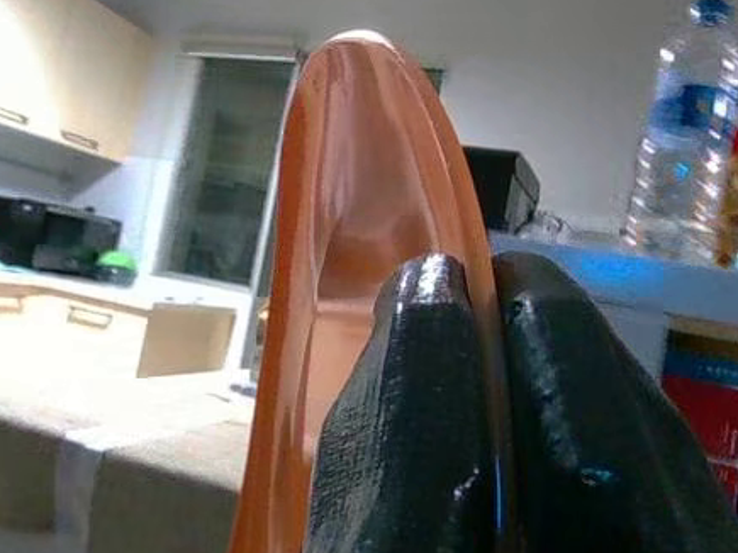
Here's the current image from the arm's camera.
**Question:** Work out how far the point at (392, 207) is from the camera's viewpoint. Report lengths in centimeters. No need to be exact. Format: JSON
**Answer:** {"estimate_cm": 15}

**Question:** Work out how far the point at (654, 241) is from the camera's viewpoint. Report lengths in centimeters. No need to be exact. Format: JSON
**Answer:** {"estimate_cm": 48}

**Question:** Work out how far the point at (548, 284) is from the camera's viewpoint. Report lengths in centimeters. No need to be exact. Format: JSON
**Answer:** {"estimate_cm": 8}

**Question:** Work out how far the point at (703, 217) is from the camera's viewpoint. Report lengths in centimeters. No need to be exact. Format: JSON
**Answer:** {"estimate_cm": 48}

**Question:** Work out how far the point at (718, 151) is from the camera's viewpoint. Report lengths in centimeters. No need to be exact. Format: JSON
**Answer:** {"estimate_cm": 48}

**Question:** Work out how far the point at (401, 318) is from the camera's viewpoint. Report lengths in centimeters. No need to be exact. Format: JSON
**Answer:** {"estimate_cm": 7}

